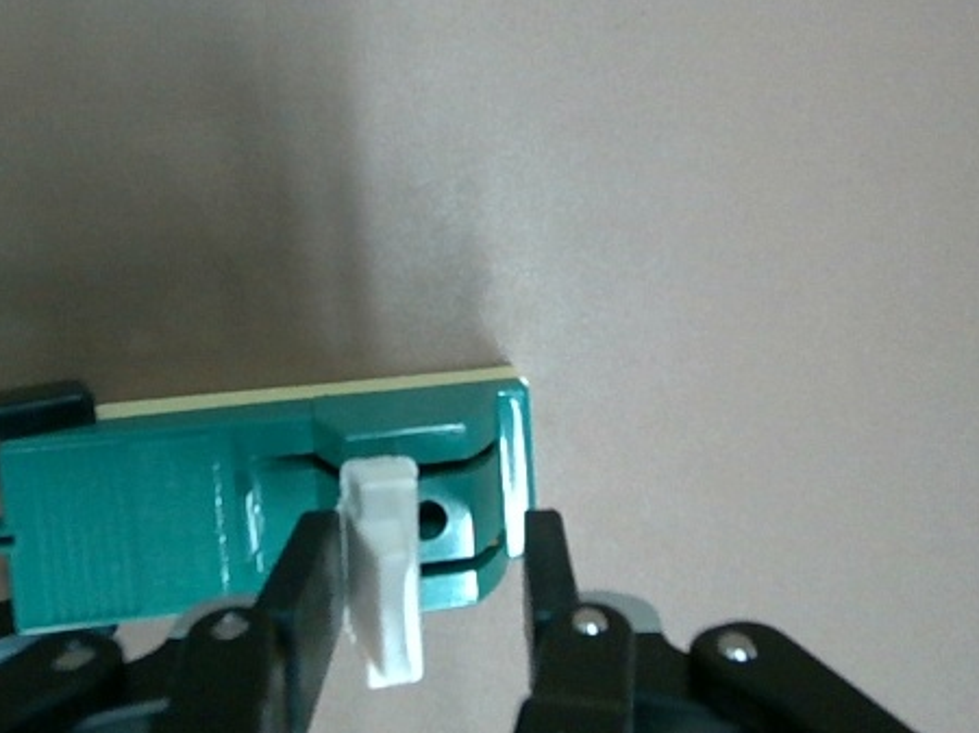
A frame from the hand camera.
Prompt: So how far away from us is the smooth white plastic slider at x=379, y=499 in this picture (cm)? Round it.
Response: 16 cm

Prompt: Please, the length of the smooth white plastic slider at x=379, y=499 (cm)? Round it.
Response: 4 cm

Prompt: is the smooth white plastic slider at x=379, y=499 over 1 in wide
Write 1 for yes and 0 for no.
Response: 0

